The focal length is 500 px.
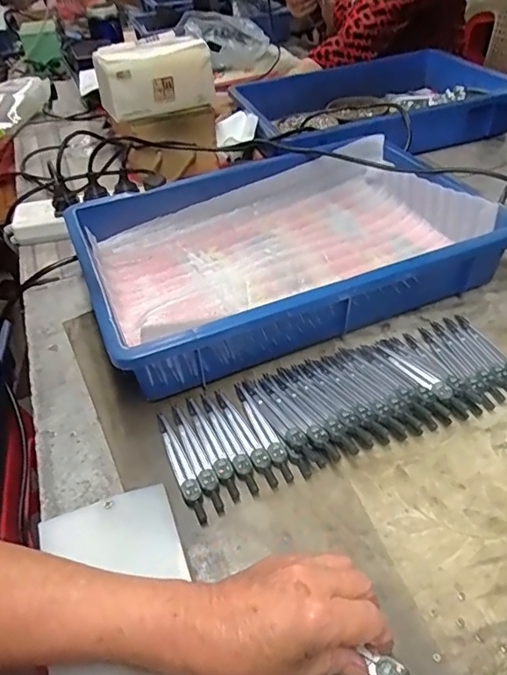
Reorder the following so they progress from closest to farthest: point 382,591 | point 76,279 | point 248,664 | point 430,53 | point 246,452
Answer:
1. point 248,664
2. point 382,591
3. point 246,452
4. point 76,279
5. point 430,53

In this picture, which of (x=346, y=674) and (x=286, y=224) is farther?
(x=286, y=224)

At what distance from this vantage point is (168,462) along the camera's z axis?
399mm

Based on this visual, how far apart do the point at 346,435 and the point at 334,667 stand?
0.17 metres

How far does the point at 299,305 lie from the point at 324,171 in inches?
11.80

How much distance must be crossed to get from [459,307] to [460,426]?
0.16 m

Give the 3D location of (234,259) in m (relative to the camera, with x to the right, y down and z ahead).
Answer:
(-0.022, -0.092, 0.594)

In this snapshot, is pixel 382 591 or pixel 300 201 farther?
pixel 300 201

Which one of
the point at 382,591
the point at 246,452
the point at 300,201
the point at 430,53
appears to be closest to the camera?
the point at 382,591

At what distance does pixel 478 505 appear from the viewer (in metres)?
0.37

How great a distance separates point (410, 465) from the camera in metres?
0.40

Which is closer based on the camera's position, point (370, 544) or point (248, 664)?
point (248, 664)

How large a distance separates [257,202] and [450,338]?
0.999ft

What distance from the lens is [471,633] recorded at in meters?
0.31

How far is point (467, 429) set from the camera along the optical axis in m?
0.42

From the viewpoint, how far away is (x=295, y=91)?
0.90 metres

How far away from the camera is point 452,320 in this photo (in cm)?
51.5

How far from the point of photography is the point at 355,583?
292 mm

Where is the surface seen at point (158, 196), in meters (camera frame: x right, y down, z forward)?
(-0.117, -0.172, 0.614)

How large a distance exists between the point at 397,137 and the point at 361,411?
18.90 inches

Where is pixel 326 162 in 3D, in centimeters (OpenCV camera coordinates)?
(9.6, -22.9, 65.6)

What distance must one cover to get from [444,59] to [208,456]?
860 mm

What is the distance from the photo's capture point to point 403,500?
1.234 ft
